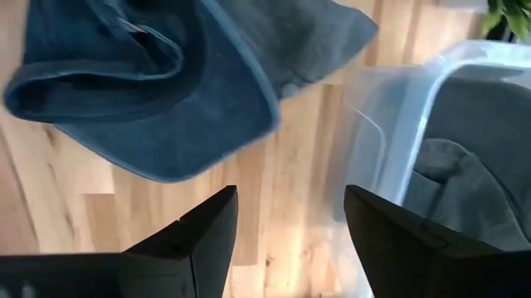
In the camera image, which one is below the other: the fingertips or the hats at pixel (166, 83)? the fingertips
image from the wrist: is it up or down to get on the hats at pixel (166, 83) up
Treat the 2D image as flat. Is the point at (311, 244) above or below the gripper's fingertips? below
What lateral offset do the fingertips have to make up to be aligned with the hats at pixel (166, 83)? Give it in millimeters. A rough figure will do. left: 99mm
